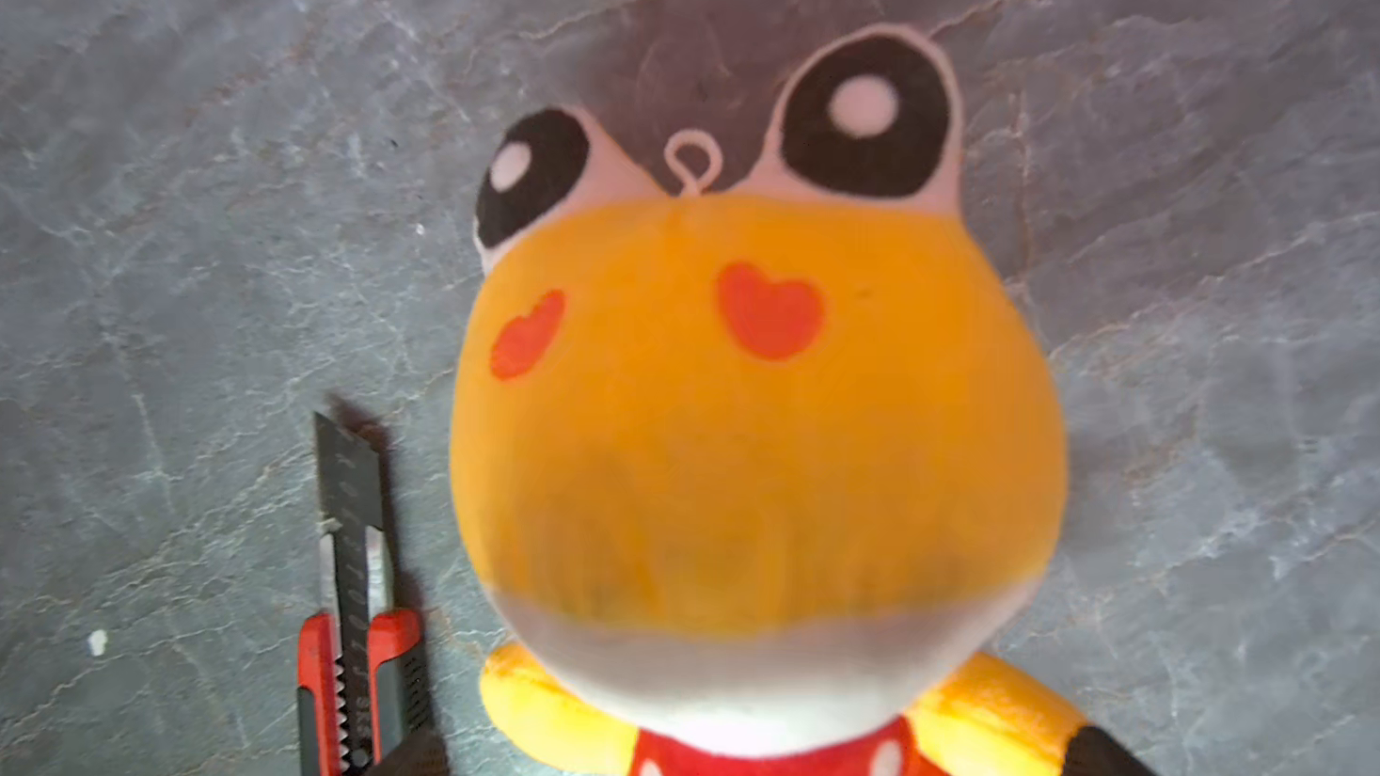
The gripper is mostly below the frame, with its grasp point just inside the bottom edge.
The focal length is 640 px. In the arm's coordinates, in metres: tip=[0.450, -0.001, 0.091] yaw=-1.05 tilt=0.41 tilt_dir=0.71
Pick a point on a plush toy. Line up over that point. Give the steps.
Plush toy: at (759, 475)
Going straight down, the gripper lands at: (740, 748)
Error right in the picture ≈ 0.004 m
Error up in the picture ≈ 0.043 m
Picture right, in the arm's axes = (cos(yaw), sin(yaw)) = (cos(-1.05), sin(-1.05)) = (0.498, -0.867)
Picture up, in the arm's axes = (-sin(yaw), cos(yaw)) = (0.867, 0.498)
Move = error right × picture right + error up × picture up = 0.004 × (0.498, -0.867) + 0.043 × (0.867, 0.498) = (0.039, 0.018) m
New position = tip + move = (0.450, -0.001) + (0.039, 0.018) = (0.489, 0.017) m
Length of the move = √(0.039² + 0.018²) = 0.043 m
Lined up before the move (within 0.02 m)? 0.043 ≥ 0.02, so no
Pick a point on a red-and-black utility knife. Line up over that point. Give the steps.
Red-and-black utility knife: at (364, 674)
Going straight down, the gripper lands at: (740, 748)
Error right in the picture ≈ -0.106 m
Error up in the picture ≈ -0.021 m (measured in the arm's xy plane; from this camera angle, the point appears above the landing spot)
Picture right, in the arm's axes = (cos(yaw), sin(yaw)) = (cos(-1.05), sin(-1.05)) = (0.498, -0.867)
Picture up, in the arm's axes = (-sin(yaw), cos(yaw)) = (0.867, 0.498)
Move = error right × picture right + error up × picture up = -0.106 × (0.498, -0.867) + (-0.021) × (0.867, 0.498) = (-0.071, 0.081) m
New position = tip + move = (0.450, -0.001) + (-0.071, 0.081) = (0.379, 0.080) m
Length of the move = √((-0.071)² + 0.081²) = 0.108 m
Lined up before the move (within 0.02 m)? 0.108 ≥ 0.02, so no
